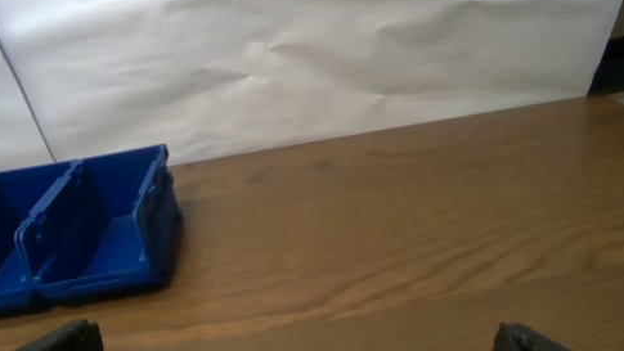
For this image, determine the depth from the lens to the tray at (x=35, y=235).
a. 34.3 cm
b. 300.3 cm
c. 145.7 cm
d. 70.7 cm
a. 34.3 cm
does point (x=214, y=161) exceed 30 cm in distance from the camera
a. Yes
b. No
a. Yes
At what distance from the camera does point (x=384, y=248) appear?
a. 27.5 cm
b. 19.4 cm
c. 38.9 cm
c. 38.9 cm
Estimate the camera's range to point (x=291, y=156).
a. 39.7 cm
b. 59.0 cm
b. 59.0 cm
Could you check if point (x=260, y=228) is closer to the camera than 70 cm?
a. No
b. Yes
b. Yes
